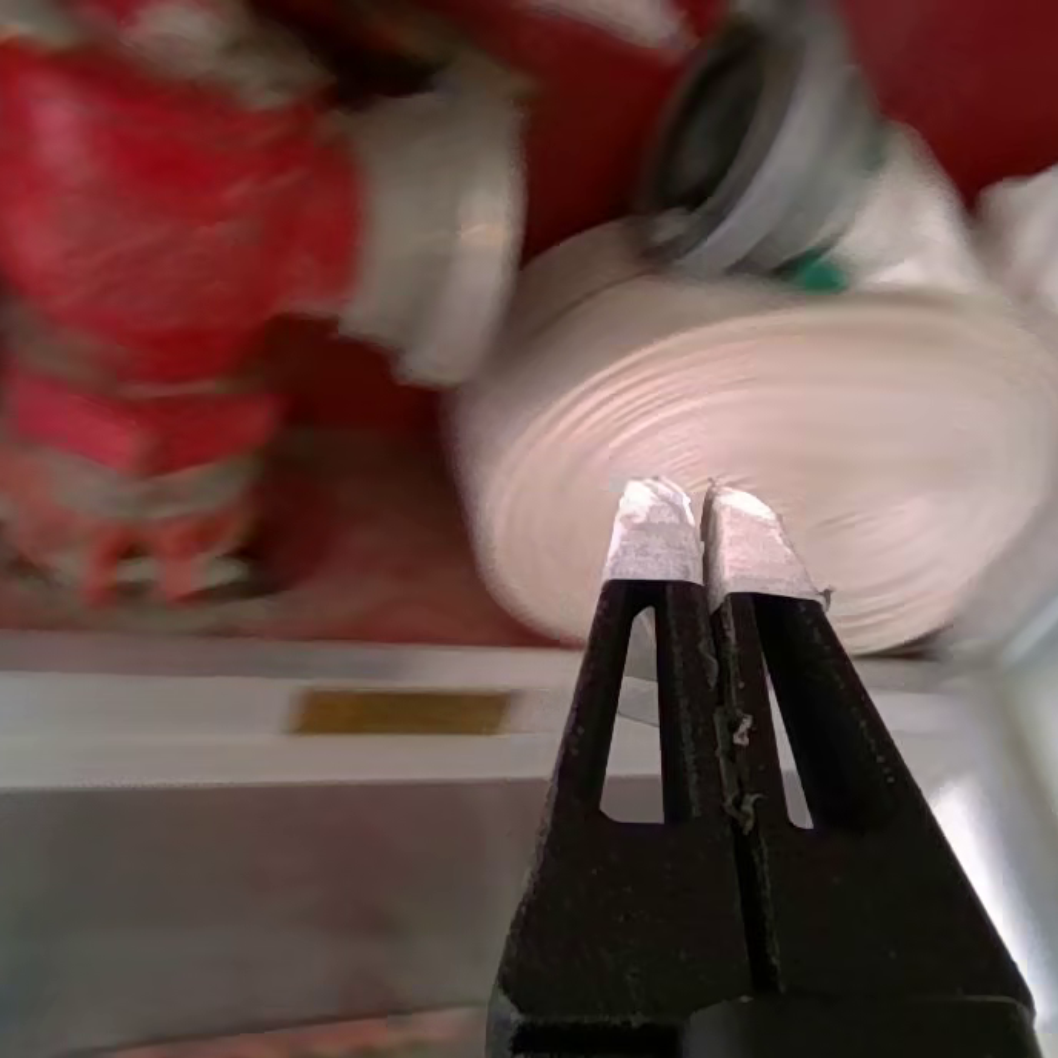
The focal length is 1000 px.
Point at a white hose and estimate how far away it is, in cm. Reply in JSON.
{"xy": [886, 409], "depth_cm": 42.4}
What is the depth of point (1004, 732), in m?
0.487
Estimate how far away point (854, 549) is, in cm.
48.4
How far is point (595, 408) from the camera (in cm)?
37.9
